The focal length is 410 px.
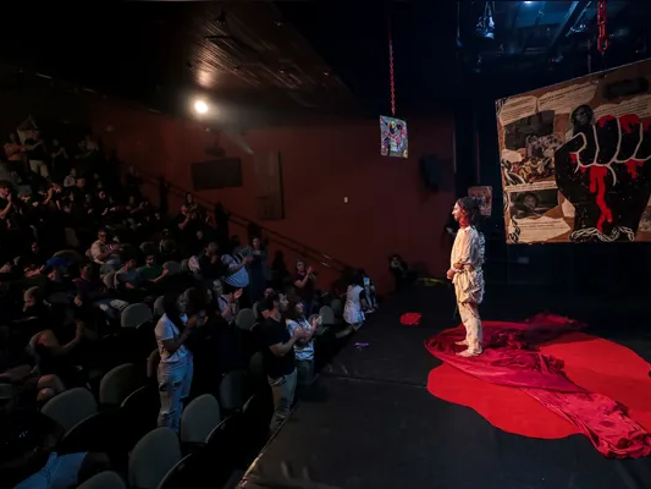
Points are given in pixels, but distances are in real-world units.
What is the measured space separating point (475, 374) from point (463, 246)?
1210 mm

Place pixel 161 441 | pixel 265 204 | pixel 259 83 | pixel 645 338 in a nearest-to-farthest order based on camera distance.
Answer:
pixel 161 441, pixel 645 338, pixel 259 83, pixel 265 204

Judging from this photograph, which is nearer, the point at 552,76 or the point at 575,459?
the point at 575,459

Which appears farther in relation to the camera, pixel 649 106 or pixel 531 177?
pixel 531 177

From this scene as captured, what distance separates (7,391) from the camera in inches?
123

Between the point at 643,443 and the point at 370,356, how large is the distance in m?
2.31

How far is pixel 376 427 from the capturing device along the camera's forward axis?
2836mm

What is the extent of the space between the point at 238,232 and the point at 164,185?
2.33 metres

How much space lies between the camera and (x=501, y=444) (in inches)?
100

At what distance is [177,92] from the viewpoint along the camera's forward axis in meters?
8.45

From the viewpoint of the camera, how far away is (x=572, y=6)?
17.8ft

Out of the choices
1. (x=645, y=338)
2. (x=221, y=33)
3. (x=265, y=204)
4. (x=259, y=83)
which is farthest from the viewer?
(x=265, y=204)

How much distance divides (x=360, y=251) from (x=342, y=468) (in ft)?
23.2

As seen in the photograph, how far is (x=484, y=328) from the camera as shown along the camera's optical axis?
193 inches

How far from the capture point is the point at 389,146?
531cm

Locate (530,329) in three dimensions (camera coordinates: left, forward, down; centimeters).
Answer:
(-238, 464, 98)

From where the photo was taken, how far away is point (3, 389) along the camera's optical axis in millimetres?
3110

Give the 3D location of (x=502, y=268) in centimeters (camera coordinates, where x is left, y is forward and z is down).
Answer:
(-370, 838, 50)

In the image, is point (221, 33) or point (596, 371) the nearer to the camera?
point (596, 371)

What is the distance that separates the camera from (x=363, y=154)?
9228mm

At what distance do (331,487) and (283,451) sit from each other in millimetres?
450

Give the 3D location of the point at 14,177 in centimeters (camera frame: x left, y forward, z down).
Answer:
(549, 750, -118)

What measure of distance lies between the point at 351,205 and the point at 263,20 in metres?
5.14
